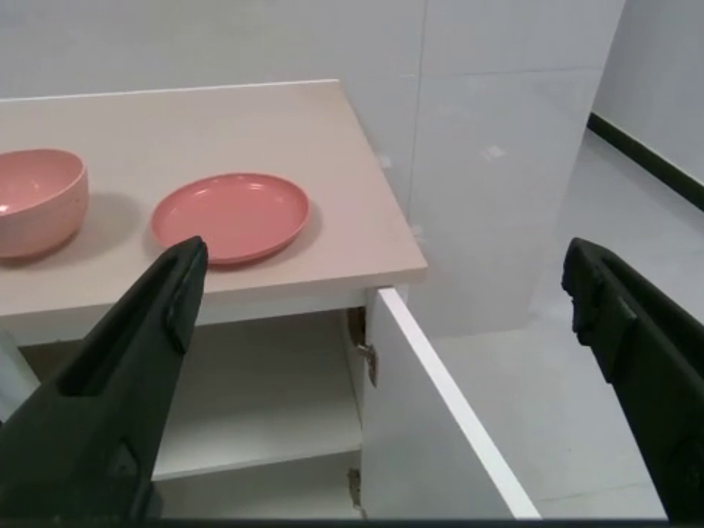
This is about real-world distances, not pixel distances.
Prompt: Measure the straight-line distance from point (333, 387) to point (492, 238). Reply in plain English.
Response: Approximately 27.5 inches.

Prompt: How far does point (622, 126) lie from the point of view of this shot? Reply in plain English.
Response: 82.2 inches, roughly.

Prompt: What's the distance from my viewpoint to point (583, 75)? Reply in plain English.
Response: That's 39.6 inches.

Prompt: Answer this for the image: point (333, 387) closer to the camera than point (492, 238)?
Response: yep

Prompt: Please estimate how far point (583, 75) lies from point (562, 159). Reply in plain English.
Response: Around 8.0 inches, point to point.

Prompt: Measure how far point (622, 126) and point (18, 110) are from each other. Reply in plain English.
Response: It comes to 87.1 inches.

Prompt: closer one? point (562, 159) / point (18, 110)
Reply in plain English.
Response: The nearer one is point (18, 110).

